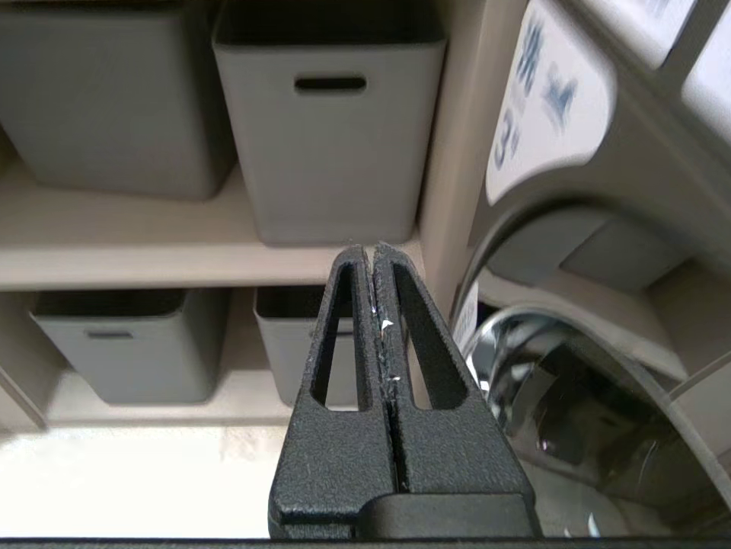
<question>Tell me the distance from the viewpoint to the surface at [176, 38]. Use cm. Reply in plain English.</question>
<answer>The z-distance from the camera to the surface at [176, 38] is 58.8 centimetres.</answer>
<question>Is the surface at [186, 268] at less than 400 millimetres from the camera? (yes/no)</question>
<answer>no</answer>
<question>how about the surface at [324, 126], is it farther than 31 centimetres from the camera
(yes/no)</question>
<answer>yes</answer>
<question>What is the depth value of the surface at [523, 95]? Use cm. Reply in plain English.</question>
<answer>The range from the camera to the surface at [523, 95] is 32.5 centimetres.</answer>
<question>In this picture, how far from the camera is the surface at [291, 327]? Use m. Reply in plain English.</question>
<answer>From the lens, the surface at [291, 327] is about 0.778 metres away.</answer>
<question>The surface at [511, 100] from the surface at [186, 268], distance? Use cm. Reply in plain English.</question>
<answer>Measured in 3D, the distance from the surface at [511, 100] to the surface at [186, 268] is 50.3 centimetres.</answer>
